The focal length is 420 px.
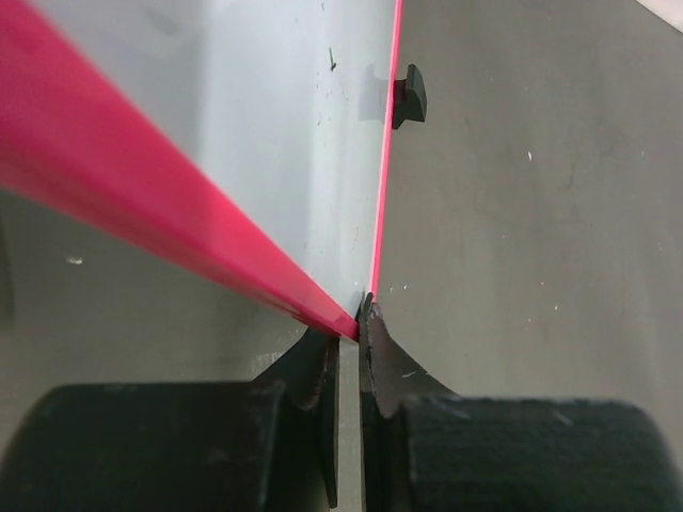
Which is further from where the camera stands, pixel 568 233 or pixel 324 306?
pixel 568 233

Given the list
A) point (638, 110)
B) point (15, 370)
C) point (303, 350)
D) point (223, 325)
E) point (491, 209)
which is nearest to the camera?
point (303, 350)

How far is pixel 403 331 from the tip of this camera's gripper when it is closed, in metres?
0.08

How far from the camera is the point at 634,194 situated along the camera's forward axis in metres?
0.37

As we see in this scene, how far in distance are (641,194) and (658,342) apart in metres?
0.13

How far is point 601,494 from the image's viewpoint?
2.9 centimetres

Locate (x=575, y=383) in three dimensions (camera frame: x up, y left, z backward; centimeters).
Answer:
(-8.8, -16.0, -28.8)

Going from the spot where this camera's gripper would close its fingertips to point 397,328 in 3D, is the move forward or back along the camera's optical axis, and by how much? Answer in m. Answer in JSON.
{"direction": "forward", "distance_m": 0.068}

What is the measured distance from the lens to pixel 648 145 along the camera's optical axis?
0.39 m

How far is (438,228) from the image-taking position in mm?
240

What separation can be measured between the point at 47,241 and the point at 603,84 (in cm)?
42.1

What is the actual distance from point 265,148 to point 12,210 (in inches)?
4.42

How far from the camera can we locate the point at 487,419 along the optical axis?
3.2cm

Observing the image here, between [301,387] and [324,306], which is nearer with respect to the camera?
[301,387]

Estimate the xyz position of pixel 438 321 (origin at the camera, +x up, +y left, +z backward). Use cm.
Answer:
(-3.6, -5.1, -23.2)

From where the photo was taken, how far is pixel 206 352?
168 millimetres

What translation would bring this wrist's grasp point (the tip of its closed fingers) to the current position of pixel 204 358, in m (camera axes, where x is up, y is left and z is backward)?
(-0.022, 0.058, -0.018)

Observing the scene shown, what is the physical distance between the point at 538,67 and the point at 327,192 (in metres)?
0.27

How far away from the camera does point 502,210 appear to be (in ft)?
0.89

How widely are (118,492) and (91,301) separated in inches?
5.60

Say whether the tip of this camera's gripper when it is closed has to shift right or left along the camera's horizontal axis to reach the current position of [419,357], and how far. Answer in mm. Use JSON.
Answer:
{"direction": "right", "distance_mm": 38}

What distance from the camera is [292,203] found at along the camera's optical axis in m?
0.10

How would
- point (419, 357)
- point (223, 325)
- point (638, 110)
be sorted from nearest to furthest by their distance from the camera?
point (223, 325) → point (419, 357) → point (638, 110)

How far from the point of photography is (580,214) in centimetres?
31.7

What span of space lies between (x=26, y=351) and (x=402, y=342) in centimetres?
15.9

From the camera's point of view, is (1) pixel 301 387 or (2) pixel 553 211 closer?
(1) pixel 301 387

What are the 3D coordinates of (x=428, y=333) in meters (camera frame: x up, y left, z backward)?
(-0.042, -0.044, -0.227)
